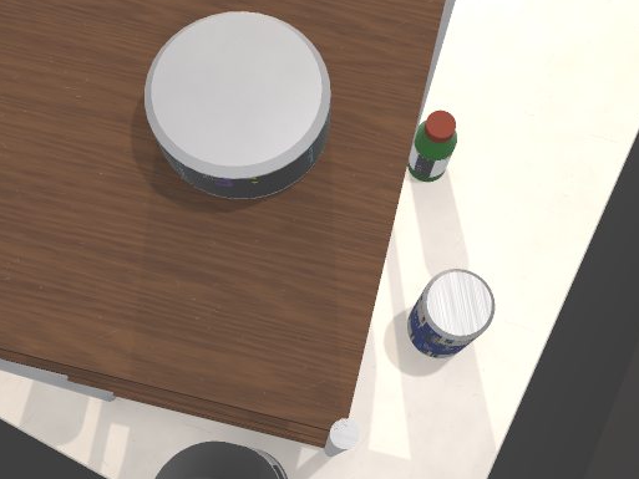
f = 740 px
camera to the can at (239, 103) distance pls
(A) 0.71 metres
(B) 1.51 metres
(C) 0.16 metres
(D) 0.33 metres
D
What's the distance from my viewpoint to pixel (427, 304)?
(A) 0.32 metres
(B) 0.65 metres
B
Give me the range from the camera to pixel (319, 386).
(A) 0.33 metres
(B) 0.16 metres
A
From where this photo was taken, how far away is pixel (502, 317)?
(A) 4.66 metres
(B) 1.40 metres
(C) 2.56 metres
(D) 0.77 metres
D
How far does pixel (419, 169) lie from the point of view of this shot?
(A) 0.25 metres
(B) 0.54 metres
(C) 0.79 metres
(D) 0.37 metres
C
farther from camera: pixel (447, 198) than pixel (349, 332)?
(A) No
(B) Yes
B
